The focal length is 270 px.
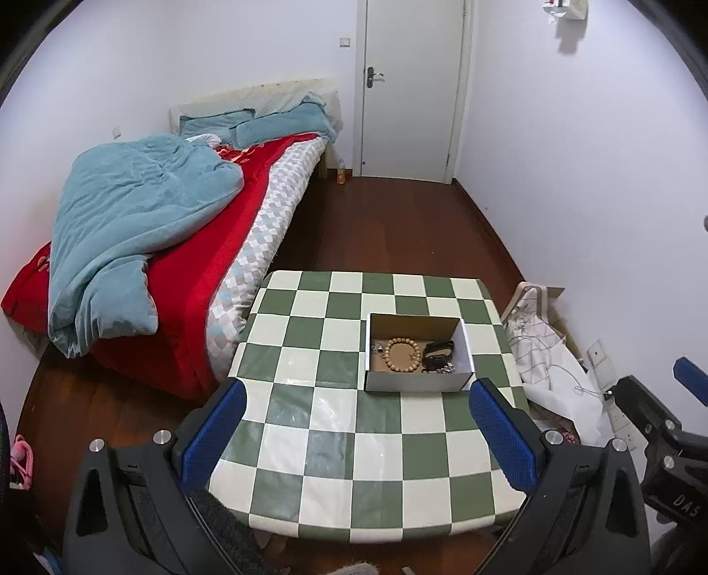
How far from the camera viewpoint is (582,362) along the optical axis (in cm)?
75.5

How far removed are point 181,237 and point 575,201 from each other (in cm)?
145.8

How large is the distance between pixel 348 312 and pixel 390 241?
3.575 feet

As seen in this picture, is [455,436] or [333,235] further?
[333,235]

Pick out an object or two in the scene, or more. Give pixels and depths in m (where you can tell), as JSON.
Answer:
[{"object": "black band", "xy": [438, 352]}, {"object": "open cardboard box", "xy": [416, 383], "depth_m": 0.435}, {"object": "green-and-white checkered table", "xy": [354, 442], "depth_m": 0.394}, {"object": "wooden bead bracelet", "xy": [402, 355]}, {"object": "white door", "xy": [409, 89], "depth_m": 1.706}]

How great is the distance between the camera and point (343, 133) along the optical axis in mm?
2032

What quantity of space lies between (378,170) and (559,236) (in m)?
1.763

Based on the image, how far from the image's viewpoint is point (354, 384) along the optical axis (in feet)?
1.545

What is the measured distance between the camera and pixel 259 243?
0.761 meters

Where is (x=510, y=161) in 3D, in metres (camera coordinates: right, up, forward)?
(0.937, 0.842, 1.298)

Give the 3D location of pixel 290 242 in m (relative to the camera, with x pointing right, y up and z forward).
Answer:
(-0.388, 0.340, 1.555)

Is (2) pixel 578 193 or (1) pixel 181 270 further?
(2) pixel 578 193

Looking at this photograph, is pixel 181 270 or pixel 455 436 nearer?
pixel 455 436

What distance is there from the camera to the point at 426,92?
1711mm

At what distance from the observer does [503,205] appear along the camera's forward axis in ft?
4.809

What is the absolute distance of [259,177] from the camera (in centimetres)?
103.5

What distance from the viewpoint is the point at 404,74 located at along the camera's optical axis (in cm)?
161.6

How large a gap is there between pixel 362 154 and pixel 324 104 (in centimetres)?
59.4
